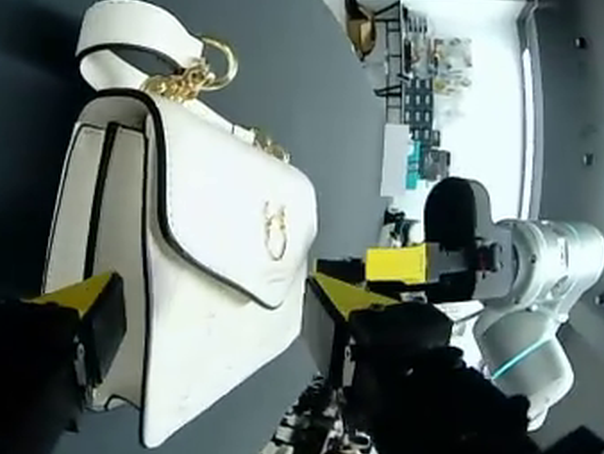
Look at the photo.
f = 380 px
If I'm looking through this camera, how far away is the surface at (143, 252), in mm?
116 millimetres
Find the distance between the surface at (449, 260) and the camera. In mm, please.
318 millimetres
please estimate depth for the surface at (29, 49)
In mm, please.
101 millimetres
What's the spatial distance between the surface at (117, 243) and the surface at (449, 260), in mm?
278 millimetres
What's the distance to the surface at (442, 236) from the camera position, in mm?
347 millimetres
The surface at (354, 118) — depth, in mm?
781 millimetres
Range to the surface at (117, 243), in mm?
121 millimetres
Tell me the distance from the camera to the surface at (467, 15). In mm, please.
4624 millimetres
